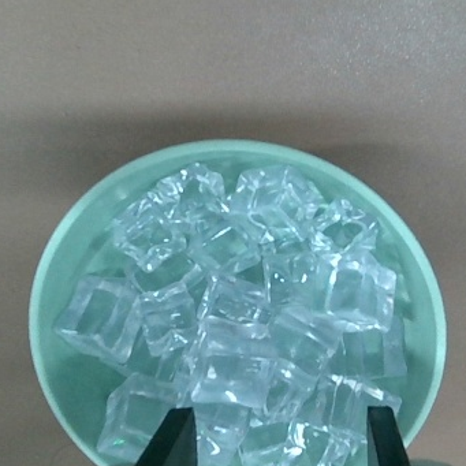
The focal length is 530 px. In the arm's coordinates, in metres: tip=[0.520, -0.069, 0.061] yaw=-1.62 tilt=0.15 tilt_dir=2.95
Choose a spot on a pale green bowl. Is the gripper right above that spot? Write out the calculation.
Pale green bowl: pixel (45, 306)
Spot straight below the gripper: (282, 409)
Offset right in the picture: about -0.076 m
Offset up in the picture: about 0.036 m
Picture right, in the arm's axes = (cos(yaw), sin(yaw)) = (cos(-1.62), sin(-1.62)) = (-0.049, -0.999)
Picture up, in the arm's axes = (-sin(yaw), cos(yaw)) = (0.999, -0.049)
Move = offset right * picture right + offset up * picture up = -0.076 * (-0.049, -0.999) + 0.036 * (0.999, -0.049) = (0.040, 0.074) m
Goal = tip + move = (0.520, -0.069) + (0.040, 0.074) = (0.560, 0.005) m
Distance to move = sqrt(0.040^2 + 0.074^2) = 0.084 m
Lined up (within 0.02 m)? 0.084 >= 0.02, so no
